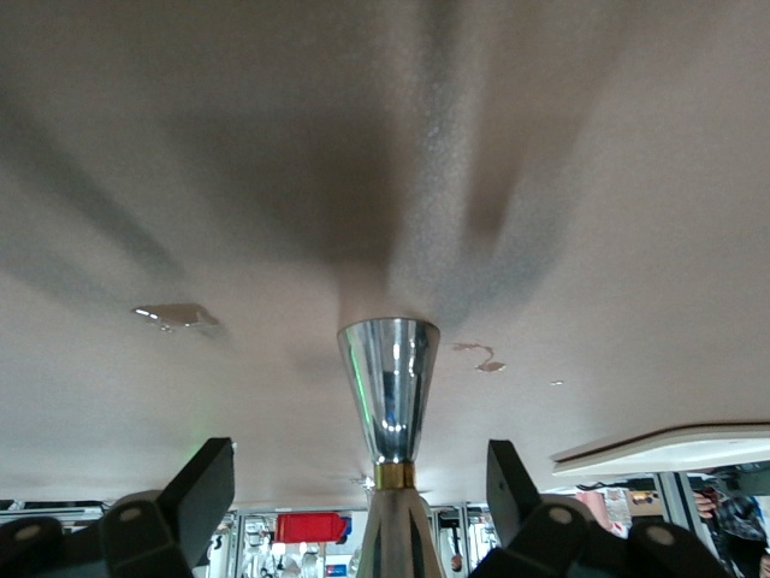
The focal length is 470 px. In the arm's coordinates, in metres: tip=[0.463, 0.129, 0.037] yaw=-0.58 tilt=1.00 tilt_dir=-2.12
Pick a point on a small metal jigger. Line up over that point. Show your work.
Small metal jigger: at (389, 354)
Spot straight below the gripper: (359, 470)
Error right in the image ≈ 0.013 m
Error up in the image ≈ 0.013 m
Image right, in the arm's axes = (cos(yaw), sin(yaw)) = (cos(-0.58), sin(-0.58)) = (0.836, -0.548)
Image up, in the arm's axes = (-sin(yaw), cos(yaw)) = (0.548, 0.836)
Move = error right × image right + error up × image up = 0.013 × (0.836, -0.548) + 0.013 × (0.548, 0.836) = (0.018, 0.004) m
Goal = tip + move = (0.463, 0.129) + (0.018, 0.004) = (0.481, 0.133) m
Length of the move = √(0.018² + 0.004²) = 0.018 m
Lined up before moving (within 0.02 m)? 0.018 < 0.02, so yes
